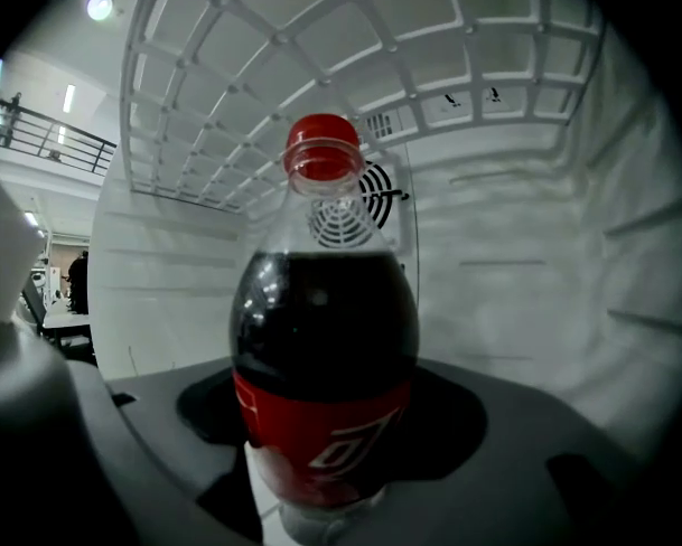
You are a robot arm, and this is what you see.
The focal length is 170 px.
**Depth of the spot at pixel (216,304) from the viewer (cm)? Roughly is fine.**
About 19cm from the camera.

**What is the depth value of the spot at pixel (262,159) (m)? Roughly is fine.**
Somewhere near 0.11m.

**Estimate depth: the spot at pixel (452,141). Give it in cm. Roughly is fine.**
The camera is 10cm from the spot at pixel (452,141).

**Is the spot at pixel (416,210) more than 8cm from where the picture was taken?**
yep

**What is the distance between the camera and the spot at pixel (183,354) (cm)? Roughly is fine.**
Approximately 15cm.

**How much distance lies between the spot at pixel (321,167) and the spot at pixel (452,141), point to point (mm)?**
It comes to 103mm.

